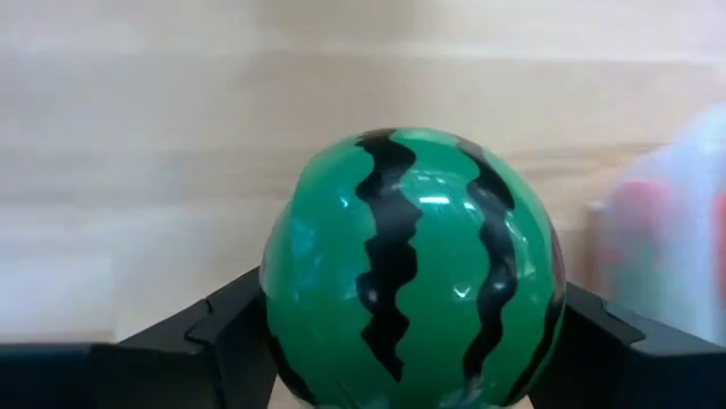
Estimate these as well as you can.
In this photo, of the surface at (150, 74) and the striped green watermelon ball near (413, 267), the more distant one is the surface at (150, 74).
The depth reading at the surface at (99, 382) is 36 mm.
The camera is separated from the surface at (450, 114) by 187 mm.
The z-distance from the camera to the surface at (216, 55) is 172 mm.
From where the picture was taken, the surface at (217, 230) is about 166 mm away.
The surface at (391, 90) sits 183 mm from the camera.
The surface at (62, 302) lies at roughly 154 mm from the camera.
